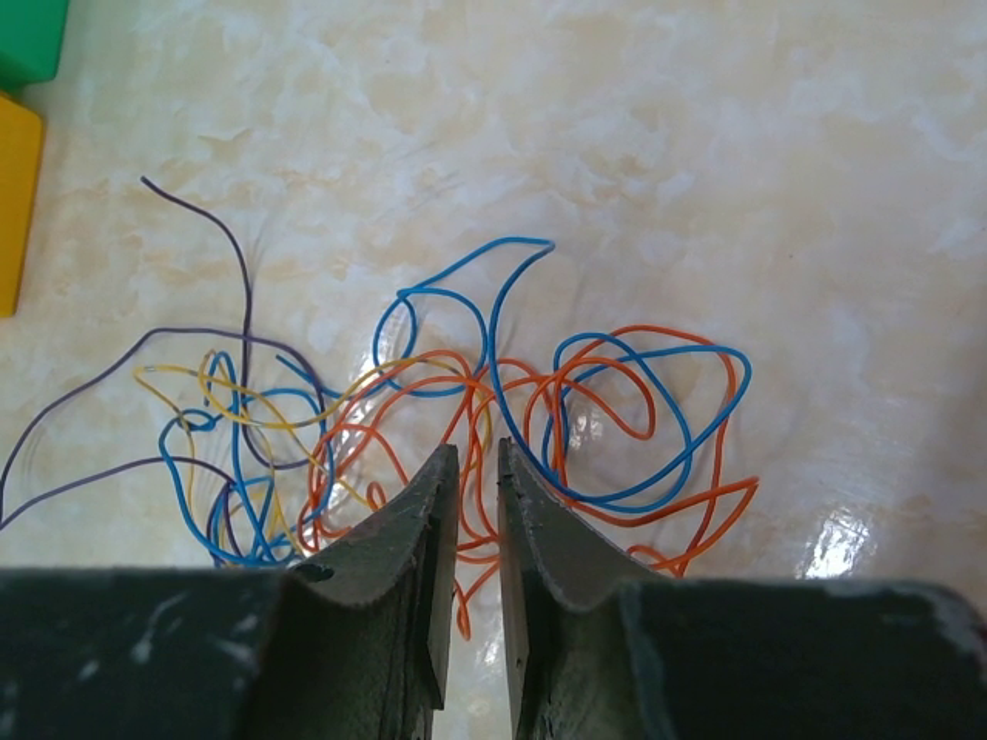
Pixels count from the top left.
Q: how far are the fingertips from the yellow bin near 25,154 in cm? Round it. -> That's about 29 cm.
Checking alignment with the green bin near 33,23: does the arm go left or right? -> Left, that's it.
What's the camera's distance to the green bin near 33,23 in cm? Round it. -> Close to 29 cm.
